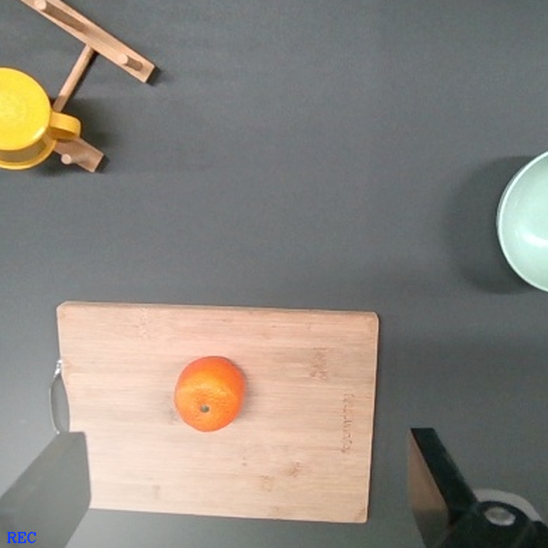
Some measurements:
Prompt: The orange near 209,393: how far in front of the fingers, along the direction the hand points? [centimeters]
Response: 34.6 cm or so.

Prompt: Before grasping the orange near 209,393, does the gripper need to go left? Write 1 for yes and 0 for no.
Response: 1

